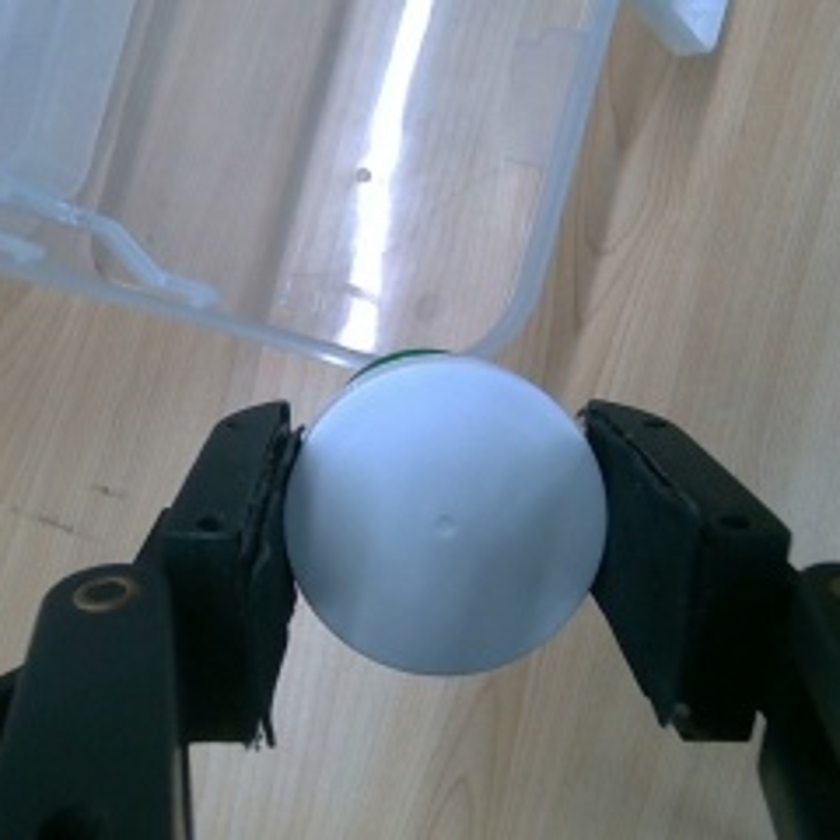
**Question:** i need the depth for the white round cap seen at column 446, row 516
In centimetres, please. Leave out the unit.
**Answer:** 9.0

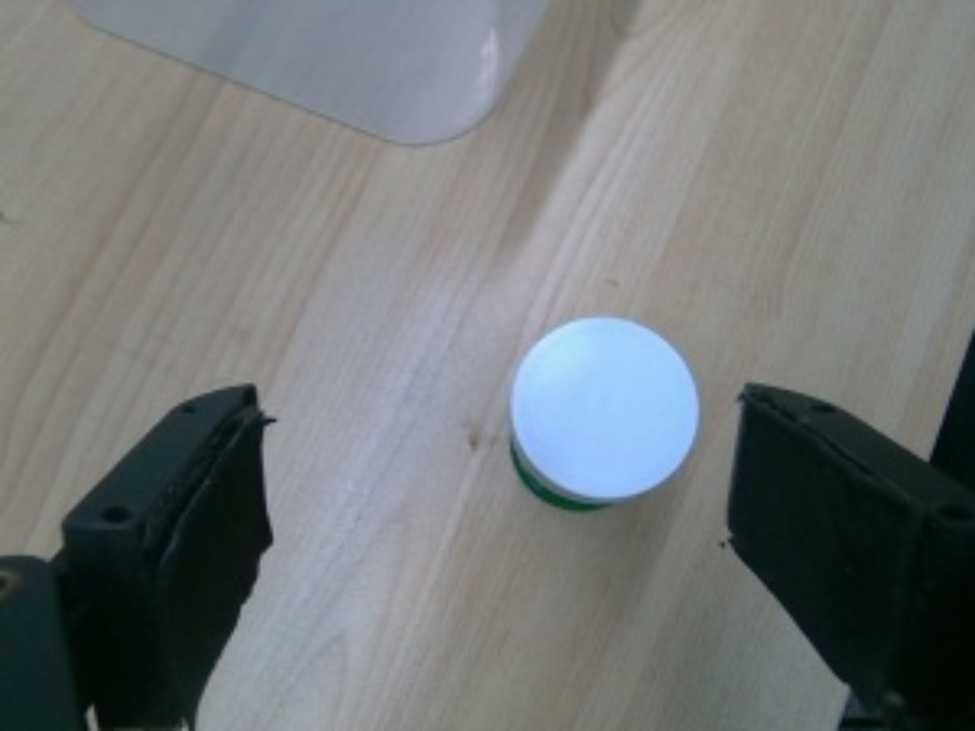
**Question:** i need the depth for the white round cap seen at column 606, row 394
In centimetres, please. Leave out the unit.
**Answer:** 15.3

